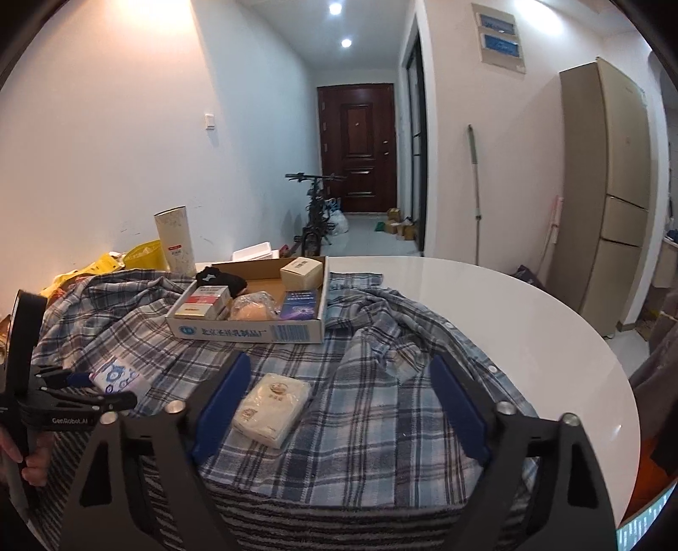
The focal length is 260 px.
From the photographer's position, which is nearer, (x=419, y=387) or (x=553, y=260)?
(x=419, y=387)

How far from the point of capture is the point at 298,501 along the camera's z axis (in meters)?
0.149

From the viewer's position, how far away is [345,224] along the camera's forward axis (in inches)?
125.52

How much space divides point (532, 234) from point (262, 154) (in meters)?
2.103

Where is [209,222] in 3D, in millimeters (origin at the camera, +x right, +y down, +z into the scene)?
(-717, -341, 1307)

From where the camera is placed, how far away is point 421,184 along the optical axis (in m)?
2.352

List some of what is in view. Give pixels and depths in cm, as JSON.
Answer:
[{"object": "bagged bun", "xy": [251, 309], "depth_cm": 34.0}, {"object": "small tan box", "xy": [302, 271], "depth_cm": 41.5}, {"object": "beige tissue pack", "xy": [270, 409], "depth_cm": 21.7}, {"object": "blue-purple pack", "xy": [301, 303], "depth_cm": 37.7}, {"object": "red-white carton", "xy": [203, 301], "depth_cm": 35.1}]

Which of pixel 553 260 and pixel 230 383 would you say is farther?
pixel 553 260

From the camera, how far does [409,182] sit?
10.024 feet

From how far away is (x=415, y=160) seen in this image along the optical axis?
2.581 metres

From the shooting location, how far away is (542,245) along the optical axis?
1375 mm

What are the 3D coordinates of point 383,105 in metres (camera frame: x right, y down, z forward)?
(0.699, -2.745, 3.314)

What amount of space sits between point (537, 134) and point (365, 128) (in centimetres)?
300.2

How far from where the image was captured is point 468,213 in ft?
4.560

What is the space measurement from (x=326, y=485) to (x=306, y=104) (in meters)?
3.762

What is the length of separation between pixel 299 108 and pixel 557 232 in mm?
2993

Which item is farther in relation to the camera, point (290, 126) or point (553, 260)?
point (290, 126)

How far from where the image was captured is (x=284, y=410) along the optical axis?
0.215m
